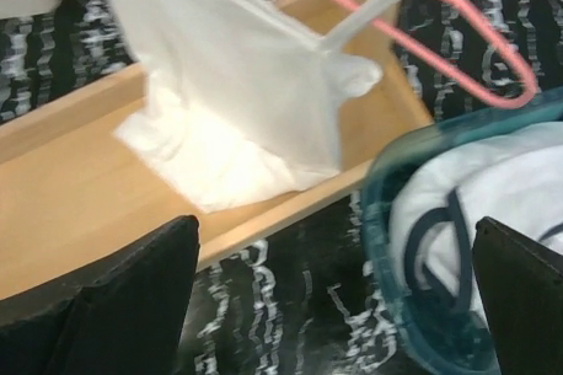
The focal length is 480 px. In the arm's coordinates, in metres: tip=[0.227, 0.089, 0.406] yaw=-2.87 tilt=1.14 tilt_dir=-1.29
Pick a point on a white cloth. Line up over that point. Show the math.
White cloth: at (248, 87)
Spot straight below the gripper: (347, 279)
Error right in the image ≈ -0.084 m
Error up in the image ≈ 0.164 m
Image right, in the arm's axes = (cos(yaw), sin(yaw)) = (cos(-2.87), sin(-2.87)) = (-0.963, -0.268)
Image up, in the arm's axes = (-sin(yaw), cos(yaw)) = (0.268, -0.963)
Move = error right × image right + error up × image up = -0.084 × (-0.963, -0.268) + 0.164 × (0.268, -0.963) = (0.125, -0.135) m
Target = tip + move = (0.227, 0.089) + (0.125, -0.135) = (0.352, -0.046) m
Distance to move = √(0.125² + (-0.135)²) = 0.184 m
Lined up before the move (within 0.02 m)? 0.184 ≥ 0.02, so no
